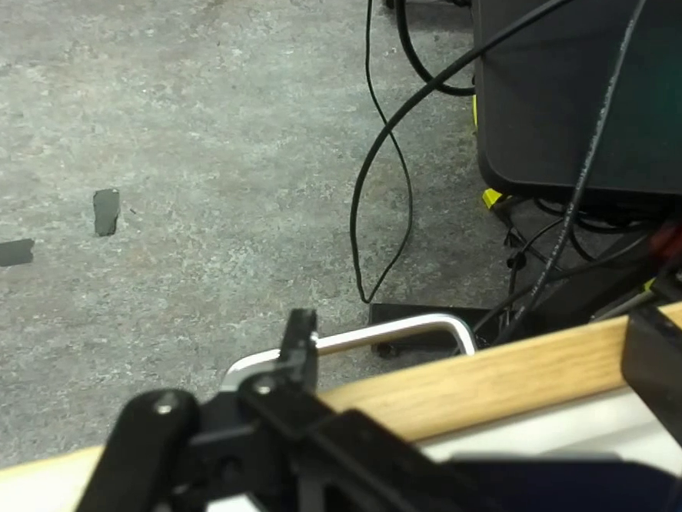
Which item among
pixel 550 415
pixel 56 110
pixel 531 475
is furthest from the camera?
pixel 56 110

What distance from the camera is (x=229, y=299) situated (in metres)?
1.016

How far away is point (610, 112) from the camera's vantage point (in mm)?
301

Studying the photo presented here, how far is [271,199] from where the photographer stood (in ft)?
3.574

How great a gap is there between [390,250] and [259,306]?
26.5 centimetres

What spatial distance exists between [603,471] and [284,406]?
0.057 meters

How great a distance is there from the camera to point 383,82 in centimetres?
119.7

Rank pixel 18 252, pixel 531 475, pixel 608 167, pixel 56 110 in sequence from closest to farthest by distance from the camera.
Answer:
pixel 531 475 < pixel 608 167 < pixel 18 252 < pixel 56 110

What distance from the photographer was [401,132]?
3.827ft

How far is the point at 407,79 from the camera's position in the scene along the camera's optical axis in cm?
120.3

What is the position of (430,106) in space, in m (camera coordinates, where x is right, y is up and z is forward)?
(0.191, 0.317, 1.191)

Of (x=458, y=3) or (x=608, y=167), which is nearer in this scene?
(x=608, y=167)

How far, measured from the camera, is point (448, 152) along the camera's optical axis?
1.151 m

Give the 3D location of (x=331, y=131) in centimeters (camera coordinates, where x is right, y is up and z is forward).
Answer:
(-1.9, 25.4, 114.9)

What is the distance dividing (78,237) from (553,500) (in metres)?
1.094

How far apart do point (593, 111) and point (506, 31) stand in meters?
0.065

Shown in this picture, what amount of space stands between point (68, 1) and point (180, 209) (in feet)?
1.872

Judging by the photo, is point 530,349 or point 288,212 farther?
point 288,212

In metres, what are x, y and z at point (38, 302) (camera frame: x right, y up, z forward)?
(-0.530, -0.082, 1.005)

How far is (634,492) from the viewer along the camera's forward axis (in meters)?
0.087

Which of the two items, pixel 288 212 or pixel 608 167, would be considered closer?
pixel 608 167

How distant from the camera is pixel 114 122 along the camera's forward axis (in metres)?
1.137

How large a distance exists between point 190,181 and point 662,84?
0.918m
